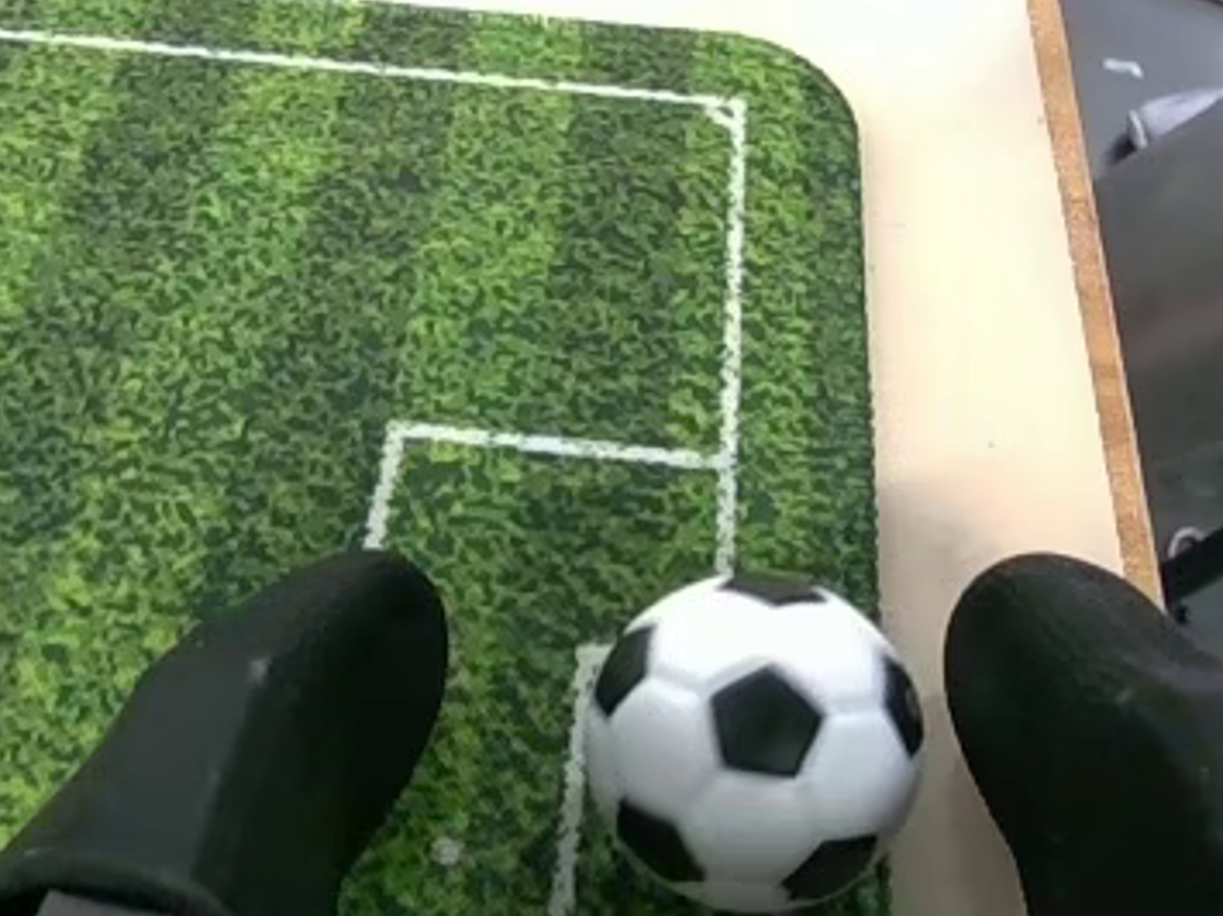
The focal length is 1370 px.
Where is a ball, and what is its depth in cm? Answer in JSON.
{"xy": [759, 738], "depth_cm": 9.4}
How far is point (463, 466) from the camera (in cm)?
12.3
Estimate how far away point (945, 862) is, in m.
0.101
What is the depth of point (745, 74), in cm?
15.1
